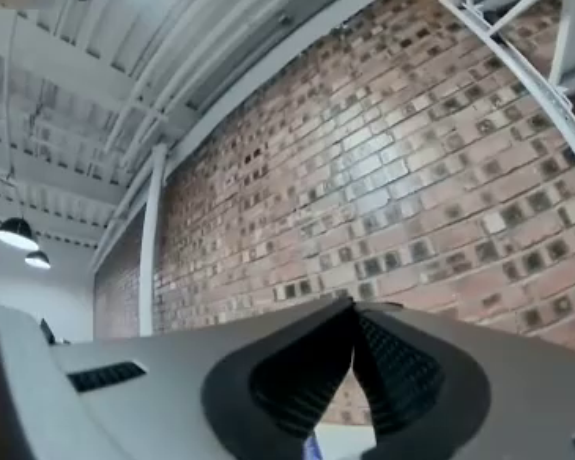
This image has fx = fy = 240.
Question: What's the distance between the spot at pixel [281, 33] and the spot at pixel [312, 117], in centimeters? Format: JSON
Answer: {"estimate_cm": 118.1}

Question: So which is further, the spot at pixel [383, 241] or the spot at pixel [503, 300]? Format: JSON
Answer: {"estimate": "spot at pixel [383, 241]"}

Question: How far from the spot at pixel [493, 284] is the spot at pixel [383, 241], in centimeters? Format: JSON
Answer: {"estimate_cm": 31.1}

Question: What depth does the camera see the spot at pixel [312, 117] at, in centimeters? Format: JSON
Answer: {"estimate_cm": 92.8}

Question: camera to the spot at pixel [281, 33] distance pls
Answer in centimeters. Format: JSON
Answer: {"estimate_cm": 148.6}

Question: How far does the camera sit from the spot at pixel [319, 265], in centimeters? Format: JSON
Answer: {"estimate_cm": 79.7}

